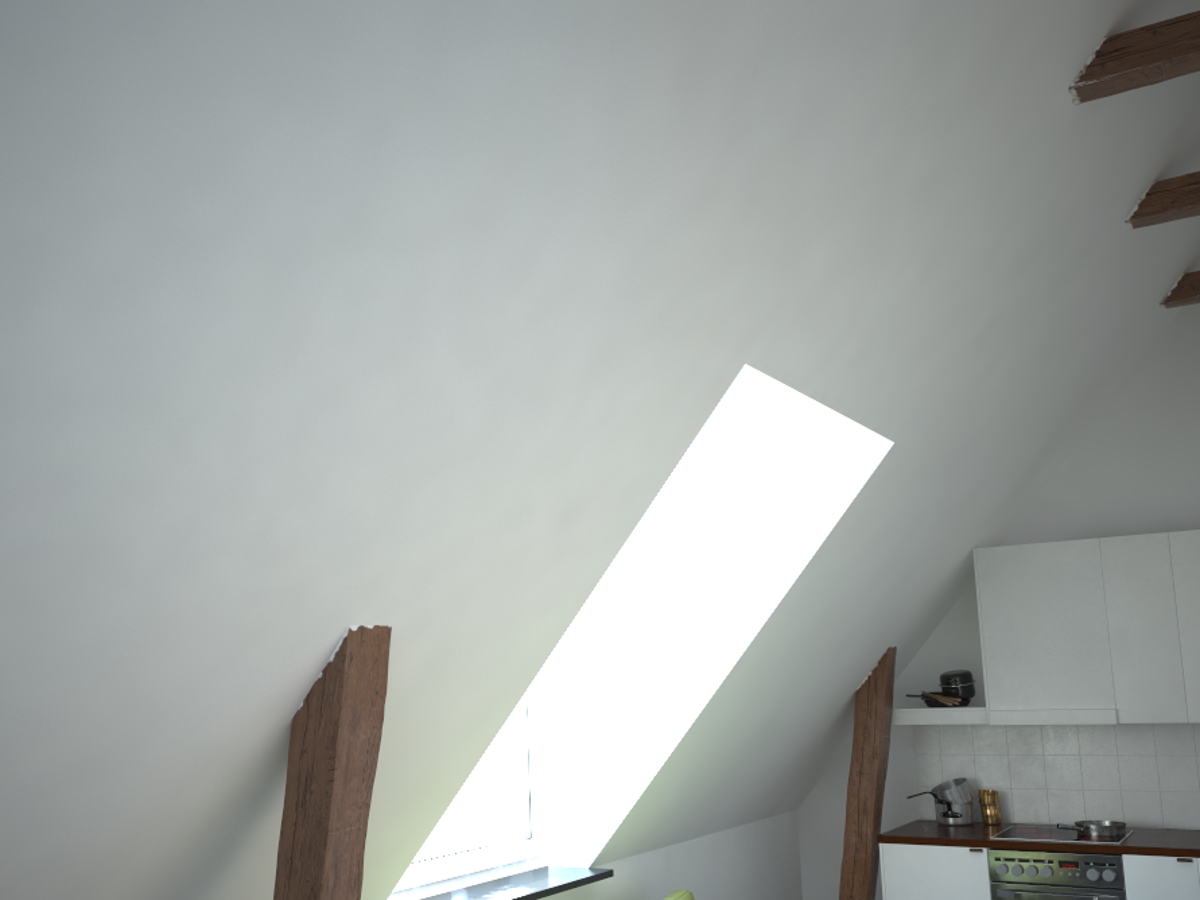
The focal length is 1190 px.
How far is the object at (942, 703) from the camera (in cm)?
643.7
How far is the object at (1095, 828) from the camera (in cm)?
590.3
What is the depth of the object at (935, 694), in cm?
651.0
